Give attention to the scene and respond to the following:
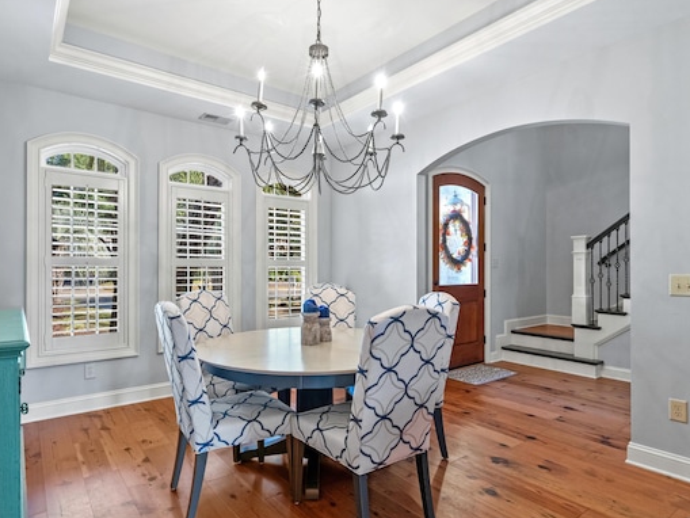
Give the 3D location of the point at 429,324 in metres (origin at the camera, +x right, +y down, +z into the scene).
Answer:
(0.35, 0.27, 1.82)

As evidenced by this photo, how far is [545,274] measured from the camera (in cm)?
661

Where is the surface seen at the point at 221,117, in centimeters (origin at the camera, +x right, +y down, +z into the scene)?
(-116, -132, 407)

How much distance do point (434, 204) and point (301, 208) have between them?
1.52 metres

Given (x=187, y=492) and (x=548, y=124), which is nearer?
(x=187, y=492)

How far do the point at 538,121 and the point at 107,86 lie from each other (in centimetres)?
329

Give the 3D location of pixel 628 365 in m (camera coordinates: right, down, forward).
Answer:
(2.98, 1.13, 4.67)

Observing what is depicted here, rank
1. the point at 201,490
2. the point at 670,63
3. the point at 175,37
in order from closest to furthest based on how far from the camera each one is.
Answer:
the point at 201,490 < the point at 670,63 < the point at 175,37

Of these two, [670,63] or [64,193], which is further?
[64,193]

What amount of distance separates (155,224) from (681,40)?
4.03 meters

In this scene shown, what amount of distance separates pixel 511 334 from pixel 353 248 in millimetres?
2516

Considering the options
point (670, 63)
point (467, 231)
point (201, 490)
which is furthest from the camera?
point (467, 231)

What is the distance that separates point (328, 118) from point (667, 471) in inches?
150

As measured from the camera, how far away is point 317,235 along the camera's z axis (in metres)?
5.15

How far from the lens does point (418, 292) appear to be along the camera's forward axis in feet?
14.1

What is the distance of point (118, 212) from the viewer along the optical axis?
12.4 feet

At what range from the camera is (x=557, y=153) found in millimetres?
6671

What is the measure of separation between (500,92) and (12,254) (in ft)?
13.1

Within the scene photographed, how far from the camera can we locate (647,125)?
8.94ft

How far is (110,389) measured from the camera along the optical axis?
3.69 metres

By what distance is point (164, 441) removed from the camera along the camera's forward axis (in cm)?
296

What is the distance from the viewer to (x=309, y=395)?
264 cm

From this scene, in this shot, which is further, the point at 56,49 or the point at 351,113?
the point at 351,113
